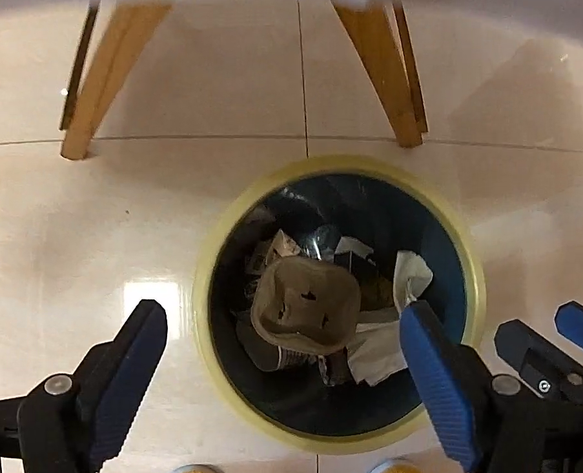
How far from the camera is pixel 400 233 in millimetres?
394

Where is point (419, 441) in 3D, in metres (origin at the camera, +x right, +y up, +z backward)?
(0.199, -0.325, -0.546)

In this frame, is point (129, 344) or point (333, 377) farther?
point (333, 377)

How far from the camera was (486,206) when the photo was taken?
2.025 feet

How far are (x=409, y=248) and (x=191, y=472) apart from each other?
1.362ft

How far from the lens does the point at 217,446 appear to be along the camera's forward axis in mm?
512

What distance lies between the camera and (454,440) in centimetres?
7.4

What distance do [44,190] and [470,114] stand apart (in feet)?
2.38

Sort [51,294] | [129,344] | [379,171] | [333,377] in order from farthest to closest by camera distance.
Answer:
[51,294] → [333,377] → [379,171] → [129,344]

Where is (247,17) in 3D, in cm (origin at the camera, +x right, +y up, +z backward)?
(-7.7, 38.1, -62.2)

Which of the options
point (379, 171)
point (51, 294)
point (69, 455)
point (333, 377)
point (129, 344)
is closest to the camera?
point (69, 455)

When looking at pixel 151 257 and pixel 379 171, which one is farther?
pixel 151 257

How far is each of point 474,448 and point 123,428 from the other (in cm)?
7.7

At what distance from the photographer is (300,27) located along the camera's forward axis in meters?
0.63

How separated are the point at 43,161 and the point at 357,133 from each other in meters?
0.51

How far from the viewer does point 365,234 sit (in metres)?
0.45

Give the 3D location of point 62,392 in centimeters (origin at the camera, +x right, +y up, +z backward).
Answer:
(-4.9, -3.5, -7.2)

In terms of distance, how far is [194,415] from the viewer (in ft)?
1.70

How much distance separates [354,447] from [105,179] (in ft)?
1.61

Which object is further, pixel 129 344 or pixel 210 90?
pixel 210 90

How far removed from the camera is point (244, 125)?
0.59m

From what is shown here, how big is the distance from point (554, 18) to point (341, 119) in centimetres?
56.6

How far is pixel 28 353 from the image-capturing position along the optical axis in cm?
49.3
